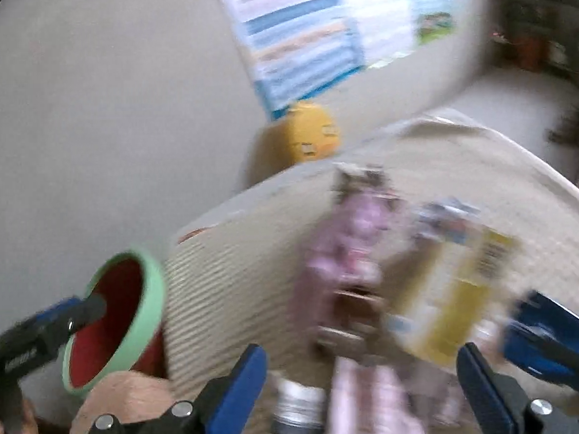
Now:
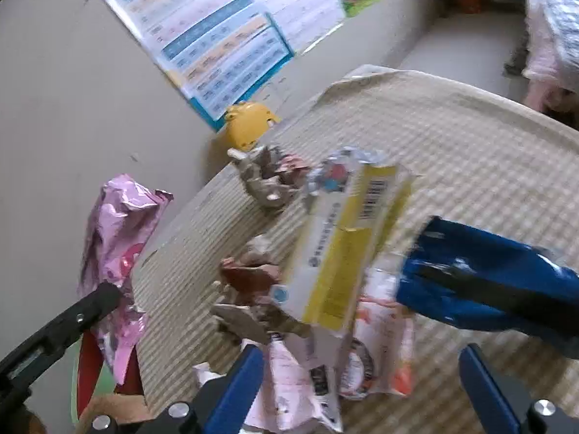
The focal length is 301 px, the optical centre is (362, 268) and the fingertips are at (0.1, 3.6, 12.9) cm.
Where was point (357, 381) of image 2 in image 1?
[451, 411]
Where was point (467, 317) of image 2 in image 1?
[545, 371]
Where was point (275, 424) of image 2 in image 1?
out of view
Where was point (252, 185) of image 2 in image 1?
[352, 201]
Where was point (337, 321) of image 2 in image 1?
[445, 358]
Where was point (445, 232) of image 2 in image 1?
[540, 303]
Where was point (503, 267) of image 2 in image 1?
[576, 338]
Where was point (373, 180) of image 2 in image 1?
[490, 244]
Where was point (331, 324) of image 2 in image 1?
[440, 360]
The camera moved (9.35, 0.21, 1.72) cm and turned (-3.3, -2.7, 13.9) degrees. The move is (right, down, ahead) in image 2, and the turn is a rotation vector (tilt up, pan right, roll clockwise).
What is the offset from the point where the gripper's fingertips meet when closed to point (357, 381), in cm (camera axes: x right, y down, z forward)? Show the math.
In image 1: (451, 411)
Lens distortion: too large to triangulate
Estimated depth ≈ 17.0 cm
Right of the camera ≈ -0.3 cm
Down from the camera ≈ 6.7 cm
From the fingertips = (right, down, depth) − fingertips = (-0.3, 6.7, 17.0) − (0.1, 3.6, 12.9) = (-0.4, 3.1, 4.1) cm
Would the fingertips close on that exact spot? no
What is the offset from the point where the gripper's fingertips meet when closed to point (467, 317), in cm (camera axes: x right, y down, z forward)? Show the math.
In image 1: (545, 371)
Lens distortion: too large to triangulate
Estimated depth ≈ 15.1 cm
Right of the camera ≈ 5.6 cm
Down from the camera ≈ 2.6 cm
From the fingertips = (right, down, depth) − fingertips = (5.6, 2.6, 15.1) − (0.1, 3.6, 12.9) = (5.5, -1.0, 2.2) cm
Would the fingertips close on that exact spot? no
